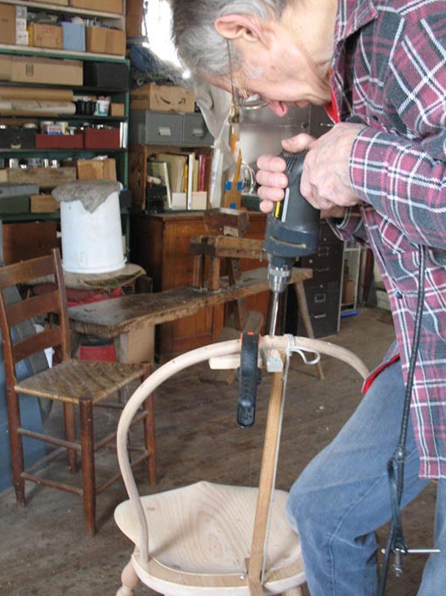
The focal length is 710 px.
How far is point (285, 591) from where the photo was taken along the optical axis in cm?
133

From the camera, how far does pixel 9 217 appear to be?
3.67m

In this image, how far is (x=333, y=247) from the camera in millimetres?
4345

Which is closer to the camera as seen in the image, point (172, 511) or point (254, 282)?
point (172, 511)

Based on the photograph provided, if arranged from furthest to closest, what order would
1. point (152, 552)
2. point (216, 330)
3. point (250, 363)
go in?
1. point (216, 330)
2. point (152, 552)
3. point (250, 363)

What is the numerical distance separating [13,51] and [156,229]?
1.15m

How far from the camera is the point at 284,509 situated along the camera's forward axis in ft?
4.79

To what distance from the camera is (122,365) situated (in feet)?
8.06

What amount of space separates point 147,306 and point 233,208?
170cm

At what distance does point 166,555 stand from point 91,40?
3.15m

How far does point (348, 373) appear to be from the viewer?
372cm

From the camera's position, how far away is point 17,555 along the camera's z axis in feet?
6.87

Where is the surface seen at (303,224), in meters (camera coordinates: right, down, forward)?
(0.13, -0.12, 1.18)

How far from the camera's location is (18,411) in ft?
7.67

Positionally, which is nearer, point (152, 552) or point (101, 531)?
point (152, 552)

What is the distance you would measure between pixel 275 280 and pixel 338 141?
34cm

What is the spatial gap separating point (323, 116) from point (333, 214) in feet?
10.3

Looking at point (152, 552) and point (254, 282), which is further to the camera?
point (254, 282)

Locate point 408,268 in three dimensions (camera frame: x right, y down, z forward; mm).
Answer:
(263, -41, 1007)

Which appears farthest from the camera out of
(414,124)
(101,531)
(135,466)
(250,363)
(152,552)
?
(135,466)

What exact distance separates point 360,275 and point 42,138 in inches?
98.1

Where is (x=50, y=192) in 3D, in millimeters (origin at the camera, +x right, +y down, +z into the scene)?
(-937, -571, 3894)

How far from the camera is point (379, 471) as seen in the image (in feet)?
4.05
